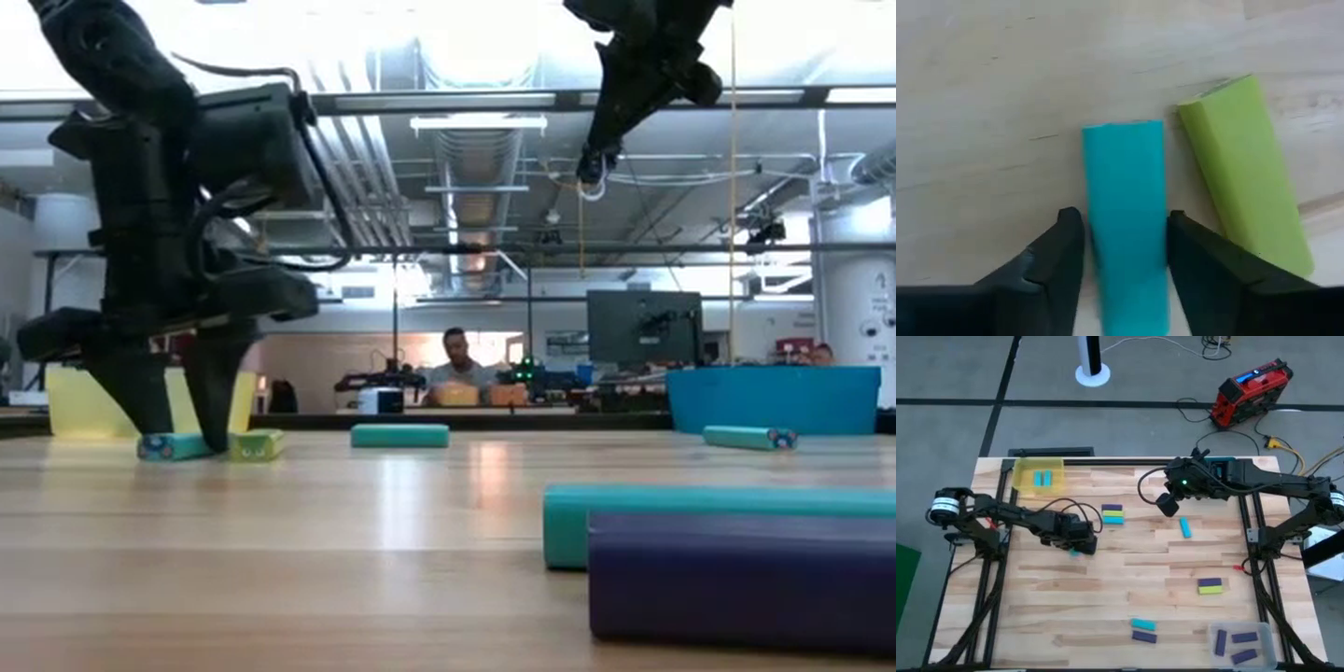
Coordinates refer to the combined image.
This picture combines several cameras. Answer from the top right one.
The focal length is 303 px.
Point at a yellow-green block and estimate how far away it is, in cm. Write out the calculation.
Location: (1244, 168)
Opposite edges: (1212, 200), (1286, 172)
Size in the image = √((1286 - 1212)² + (200 - 172)²) = 79 px
Physical size ≈ 2.4 cm
Depth = focal length · physical size / size in the image = 303 · 2.4 / 79 = 9.2 cm
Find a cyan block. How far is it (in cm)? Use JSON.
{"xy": [1122, 215], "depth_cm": 8.8}
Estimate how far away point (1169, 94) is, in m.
0.10
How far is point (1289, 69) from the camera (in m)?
0.10
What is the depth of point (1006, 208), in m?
0.10
